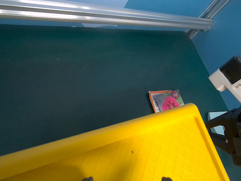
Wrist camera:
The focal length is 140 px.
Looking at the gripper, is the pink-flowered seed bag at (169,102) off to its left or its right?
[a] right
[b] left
[a]
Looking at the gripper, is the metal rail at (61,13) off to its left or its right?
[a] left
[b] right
[a]
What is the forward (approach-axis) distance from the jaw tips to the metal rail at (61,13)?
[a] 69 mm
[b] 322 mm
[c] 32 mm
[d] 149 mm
[b]
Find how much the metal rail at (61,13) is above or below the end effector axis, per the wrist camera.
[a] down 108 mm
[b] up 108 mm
[b]
